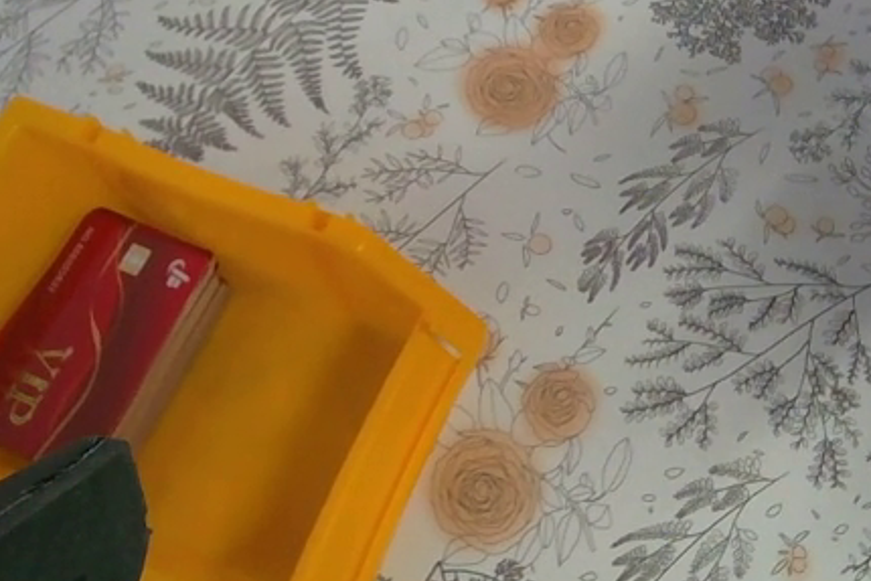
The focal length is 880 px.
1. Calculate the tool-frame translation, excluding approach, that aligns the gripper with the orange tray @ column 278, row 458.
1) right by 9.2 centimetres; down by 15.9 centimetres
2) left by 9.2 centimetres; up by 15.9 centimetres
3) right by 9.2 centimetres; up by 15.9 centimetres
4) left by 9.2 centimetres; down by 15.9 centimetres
4
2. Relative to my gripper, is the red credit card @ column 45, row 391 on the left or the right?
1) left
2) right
1
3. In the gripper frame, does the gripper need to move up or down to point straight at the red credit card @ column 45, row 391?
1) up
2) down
2
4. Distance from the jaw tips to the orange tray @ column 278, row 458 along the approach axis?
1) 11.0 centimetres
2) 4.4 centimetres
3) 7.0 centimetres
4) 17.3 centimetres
4
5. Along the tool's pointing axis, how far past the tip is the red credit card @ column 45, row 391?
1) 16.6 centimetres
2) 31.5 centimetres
1
